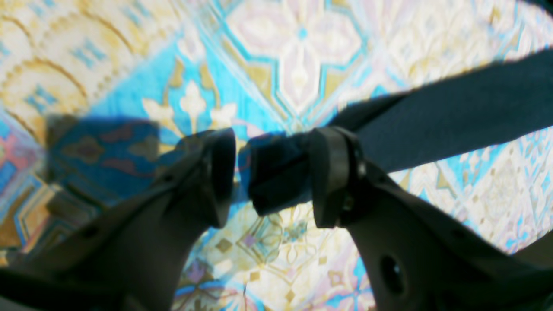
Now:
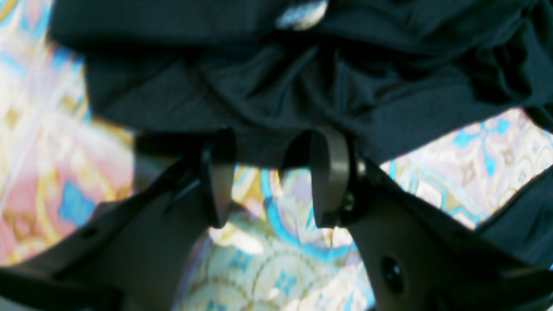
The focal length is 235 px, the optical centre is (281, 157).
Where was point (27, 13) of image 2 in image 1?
out of view
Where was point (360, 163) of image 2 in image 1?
on the gripper
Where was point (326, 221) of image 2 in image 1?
on the gripper
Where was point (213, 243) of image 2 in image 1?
out of view
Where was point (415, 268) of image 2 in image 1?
on the gripper
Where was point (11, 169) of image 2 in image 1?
out of view
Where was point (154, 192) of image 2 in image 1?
on the gripper
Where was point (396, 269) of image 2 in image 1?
on the gripper
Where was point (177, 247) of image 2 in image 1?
on the gripper
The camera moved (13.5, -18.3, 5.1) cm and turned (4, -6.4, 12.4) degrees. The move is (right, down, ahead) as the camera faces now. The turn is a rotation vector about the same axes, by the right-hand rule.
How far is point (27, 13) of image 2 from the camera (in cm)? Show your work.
In image 1: out of view, so can't triangulate
Depth ≈ 8.4 cm
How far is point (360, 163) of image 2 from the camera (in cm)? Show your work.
In image 1: it moves with the camera, so can't triangulate
Depth ≈ 8.4 cm
